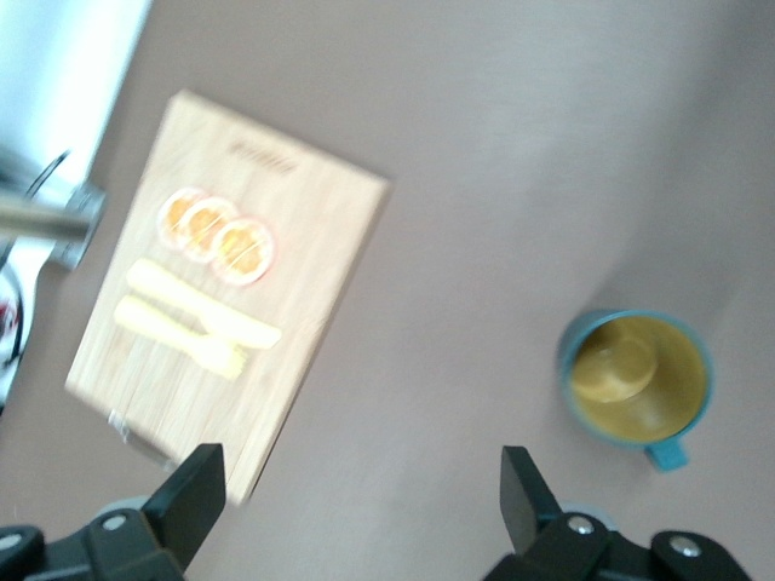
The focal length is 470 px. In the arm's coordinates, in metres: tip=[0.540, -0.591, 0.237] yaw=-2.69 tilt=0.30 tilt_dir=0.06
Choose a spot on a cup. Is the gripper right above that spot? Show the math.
Cup: at (638, 378)
Where the gripper would land: (459, 372)
Offset right in the image ≈ 0.142 m
Offset up in the image ≈ -0.002 m
Image right, in the arm's axes = (cos(yaw), sin(yaw)) = (cos(-2.69), sin(-2.69)) = (-0.900, -0.436)
Image up, in the arm's axes = (-sin(yaw), cos(yaw)) = (0.436, -0.900)
Move = offset right × image right + offset up × image up = 0.142 × (-0.900, -0.436) + (-0.002) × (0.436, -0.900) = (-0.129, -0.060) m
Target = tip + move = (0.540, -0.591) + (-0.129, -0.060) = (0.411, -0.651) m
Length of the move = √((-0.129)² + (-0.060)²) = 0.142 m
Lined up (within 0.02 m)? 0.142 ≥ 0.02, so no
